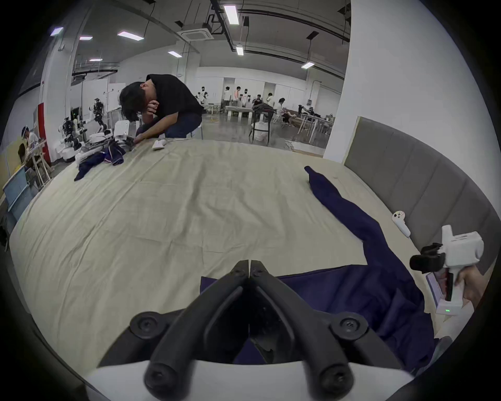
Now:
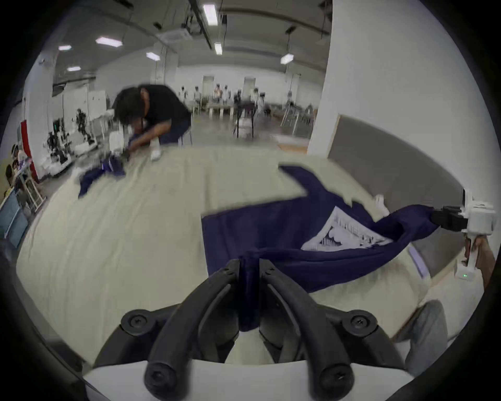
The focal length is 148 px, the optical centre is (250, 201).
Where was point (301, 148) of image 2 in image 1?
[317, 155]
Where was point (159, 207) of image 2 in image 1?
[143, 195]
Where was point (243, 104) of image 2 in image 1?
[261, 108]
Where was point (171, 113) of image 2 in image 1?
[178, 105]
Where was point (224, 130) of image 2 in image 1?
[241, 134]
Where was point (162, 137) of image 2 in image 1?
[169, 129]
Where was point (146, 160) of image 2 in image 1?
[147, 150]
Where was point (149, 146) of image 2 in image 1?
[156, 138]
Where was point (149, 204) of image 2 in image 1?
[134, 191]
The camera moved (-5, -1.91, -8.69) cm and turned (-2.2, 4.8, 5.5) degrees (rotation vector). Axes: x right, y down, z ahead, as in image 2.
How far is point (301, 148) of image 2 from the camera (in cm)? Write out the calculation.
Match in image 1: (317, 155)
Lens distortion: too large to triangulate
Depth by eye ≈ 278.3 cm
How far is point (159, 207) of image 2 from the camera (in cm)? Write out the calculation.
Match in image 1: (143, 195)
Lens distortion: too large to triangulate
Depth by eye ≈ 41.7 cm
